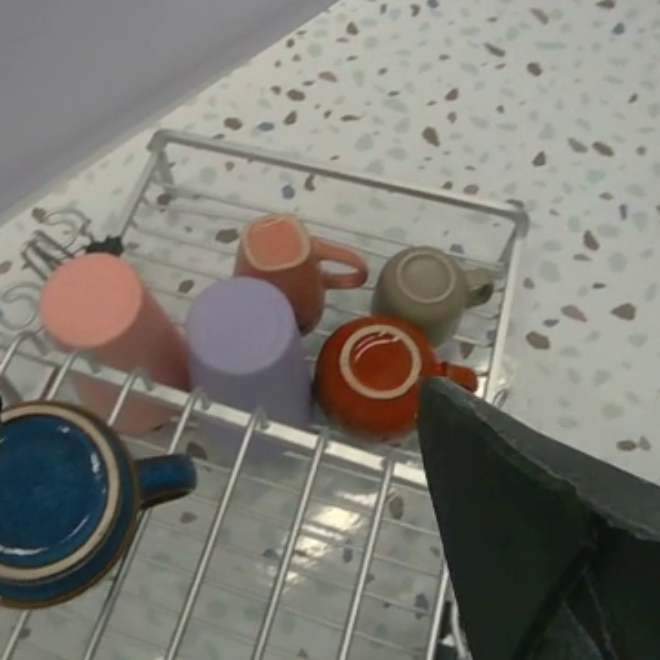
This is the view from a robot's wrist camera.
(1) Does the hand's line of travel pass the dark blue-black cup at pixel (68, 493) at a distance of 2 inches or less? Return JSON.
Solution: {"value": false}
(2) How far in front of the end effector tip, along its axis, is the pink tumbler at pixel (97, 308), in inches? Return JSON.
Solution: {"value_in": 6.8}
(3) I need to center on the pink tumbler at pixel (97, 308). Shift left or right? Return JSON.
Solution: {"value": "left"}
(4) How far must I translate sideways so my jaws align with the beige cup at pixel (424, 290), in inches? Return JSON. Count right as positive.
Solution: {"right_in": 5.1}
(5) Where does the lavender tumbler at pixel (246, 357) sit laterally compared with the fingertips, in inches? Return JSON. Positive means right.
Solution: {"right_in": 0.3}
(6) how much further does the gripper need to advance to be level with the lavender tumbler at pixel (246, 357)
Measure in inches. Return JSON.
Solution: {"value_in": 5.5}
